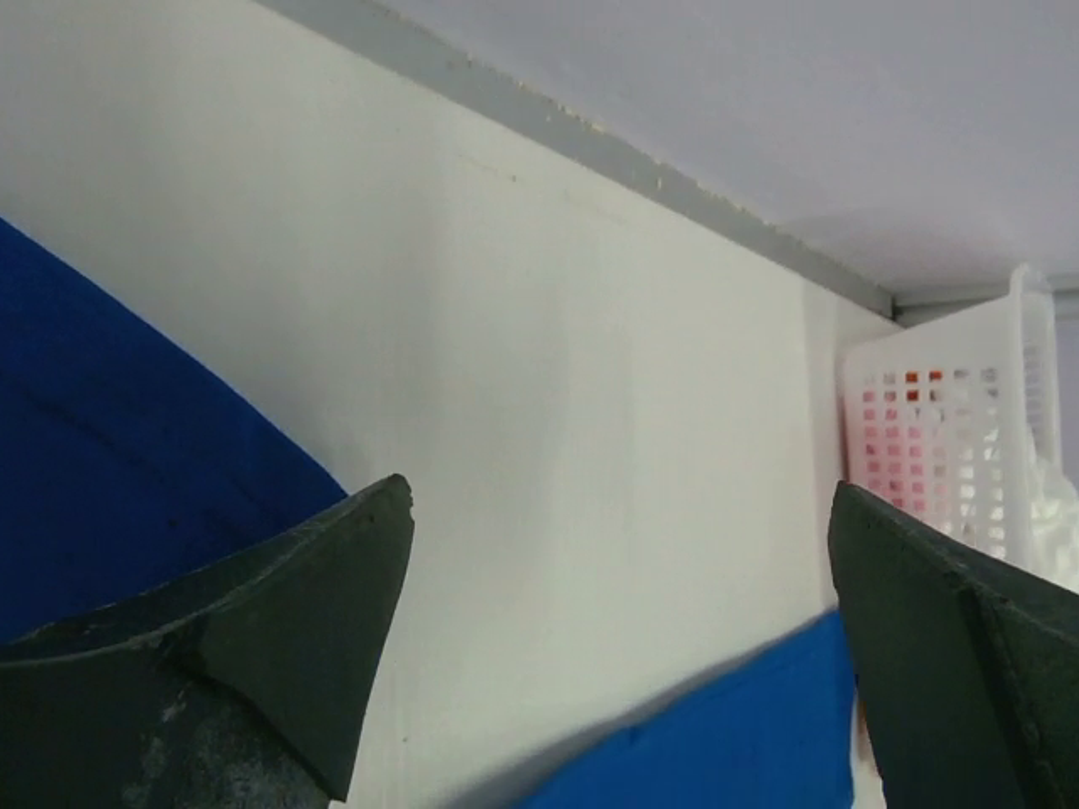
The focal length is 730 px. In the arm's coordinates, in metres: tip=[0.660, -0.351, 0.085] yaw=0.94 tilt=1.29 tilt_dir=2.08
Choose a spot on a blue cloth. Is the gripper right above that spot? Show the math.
Blue cloth: at (96, 471)
Where the gripper would land: (426, 500)
Offset right in the picture ≈ -0.073 m
Offset up in the picture ≈ 0.001 m
Picture right, in the arm's axes = (cos(yaw), sin(yaw)) = (cos(0.94), sin(0.94)) = (0.590, 0.808)
Picture up, in the arm's axes = (-sin(yaw), cos(yaw)) = (-0.808, 0.590)
Move = offset right × picture right + offset up × picture up = -0.073 × (0.590, 0.808) + 0.001 × (-0.808, 0.590) = (-0.044, -0.058) m
Goal = tip + move = (0.660, -0.351) + (-0.044, -0.058) = (0.616, -0.409) m
Distance to move = √((-0.044)² + (-0.058)²) = 0.073 m
Lined up (within 0.02 m)? 0.073 ≥ 0.02, so no
